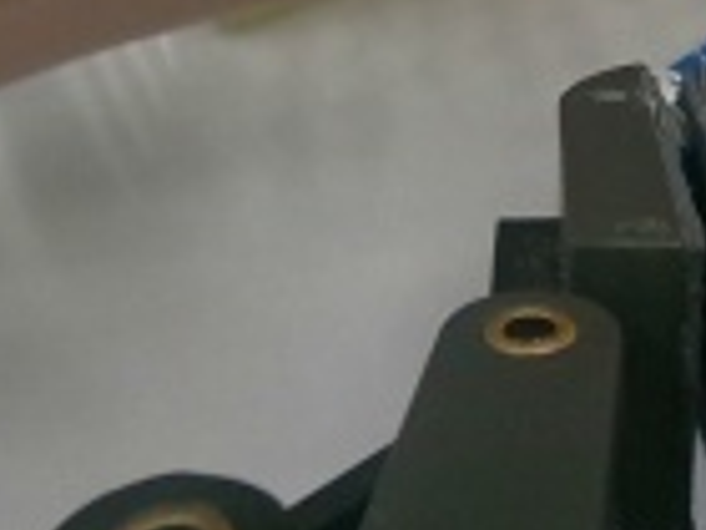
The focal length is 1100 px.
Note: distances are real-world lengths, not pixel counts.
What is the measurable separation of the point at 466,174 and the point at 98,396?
0.232 ft

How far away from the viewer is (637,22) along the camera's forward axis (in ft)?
0.709

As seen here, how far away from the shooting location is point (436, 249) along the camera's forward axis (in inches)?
7.48

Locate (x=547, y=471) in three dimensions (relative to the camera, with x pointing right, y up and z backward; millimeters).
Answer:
(11, -11, -60)

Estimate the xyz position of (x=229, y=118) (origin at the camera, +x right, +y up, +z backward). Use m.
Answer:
(-0.022, 0.028, -0.214)

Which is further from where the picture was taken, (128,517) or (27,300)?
(27,300)

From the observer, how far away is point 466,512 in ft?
0.191

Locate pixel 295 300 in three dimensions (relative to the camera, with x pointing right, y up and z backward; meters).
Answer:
(-0.009, -0.006, -0.188)

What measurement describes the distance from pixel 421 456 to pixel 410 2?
0.580ft

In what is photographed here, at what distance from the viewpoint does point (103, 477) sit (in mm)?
175

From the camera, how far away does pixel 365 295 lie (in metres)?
0.187

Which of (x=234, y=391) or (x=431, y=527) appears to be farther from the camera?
(x=234, y=391)

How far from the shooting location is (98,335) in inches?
7.46

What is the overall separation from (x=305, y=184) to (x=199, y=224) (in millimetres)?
19

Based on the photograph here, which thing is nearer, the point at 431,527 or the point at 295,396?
the point at 431,527

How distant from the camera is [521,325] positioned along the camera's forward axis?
0.076m

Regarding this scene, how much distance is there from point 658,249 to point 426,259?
0.112 metres

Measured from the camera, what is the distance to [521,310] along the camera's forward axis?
76 mm

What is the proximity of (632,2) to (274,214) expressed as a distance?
0.283ft

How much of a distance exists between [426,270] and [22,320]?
0.065 m

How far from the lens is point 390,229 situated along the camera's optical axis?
19.4 centimetres
